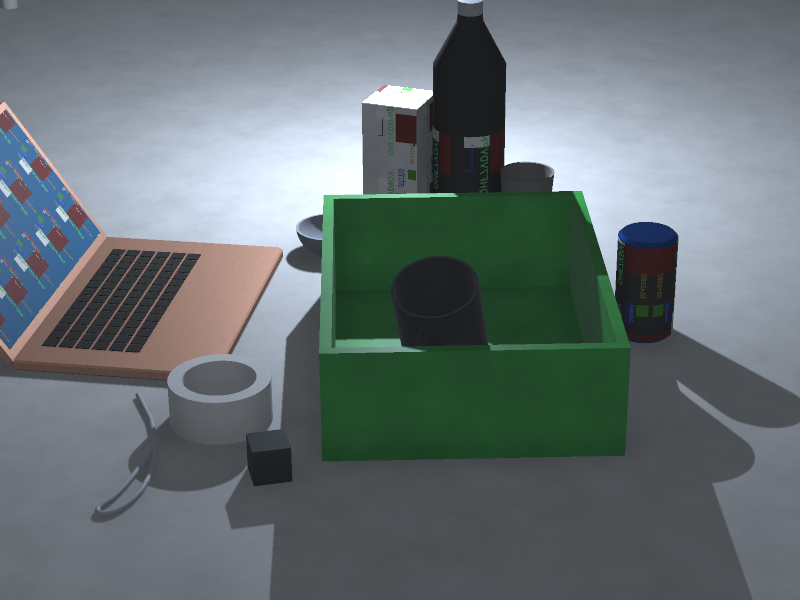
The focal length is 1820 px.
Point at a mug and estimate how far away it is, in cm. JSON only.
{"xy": [437, 297], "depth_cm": 187.5}
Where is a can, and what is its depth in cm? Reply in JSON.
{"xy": [646, 280], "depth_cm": 198.8}
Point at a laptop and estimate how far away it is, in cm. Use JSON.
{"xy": [108, 282], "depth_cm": 214.8}
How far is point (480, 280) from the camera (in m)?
2.147
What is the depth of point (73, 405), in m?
1.905
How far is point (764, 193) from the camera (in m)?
2.418
